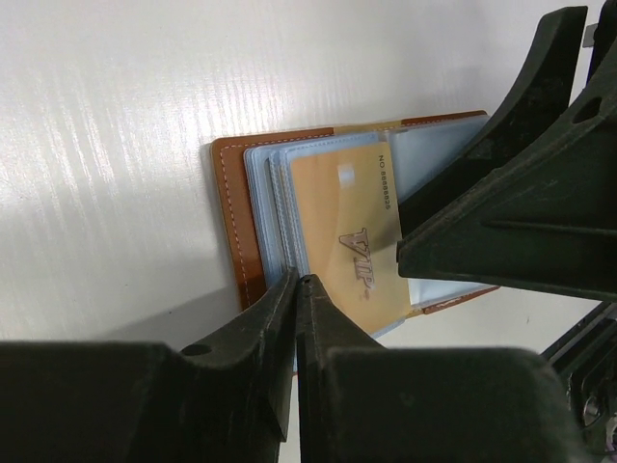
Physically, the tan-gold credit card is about 3.3 inches in length.
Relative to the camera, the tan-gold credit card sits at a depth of 6.3 inches.
